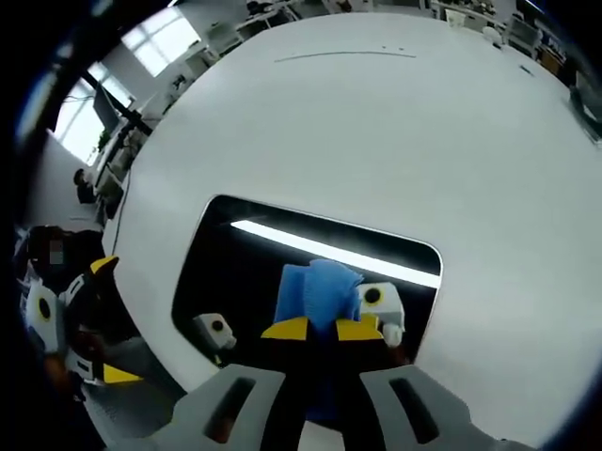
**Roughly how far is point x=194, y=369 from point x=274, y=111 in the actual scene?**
Approximately 13.1 in.

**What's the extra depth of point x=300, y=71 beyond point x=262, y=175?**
Approximately 2.7 in.

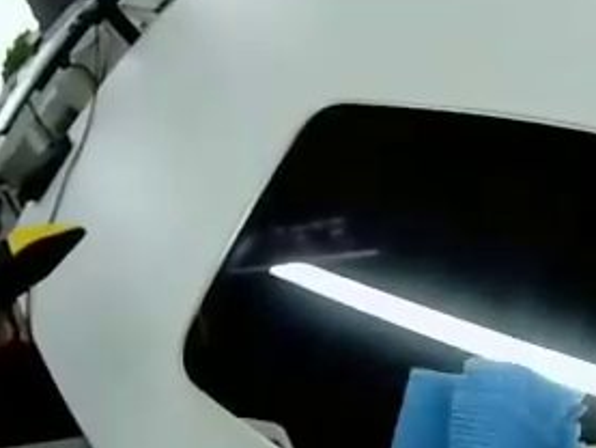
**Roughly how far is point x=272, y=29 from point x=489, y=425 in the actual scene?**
Approximately 14.3 in.

